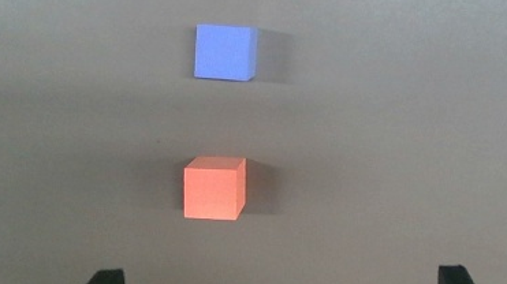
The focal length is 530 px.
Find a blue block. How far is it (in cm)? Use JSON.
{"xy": [224, 47], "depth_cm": 59.4}
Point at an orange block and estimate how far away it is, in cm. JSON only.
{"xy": [212, 178], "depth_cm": 61.3}
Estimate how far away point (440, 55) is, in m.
0.64
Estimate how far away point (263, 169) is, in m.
0.67
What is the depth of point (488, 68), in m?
0.64
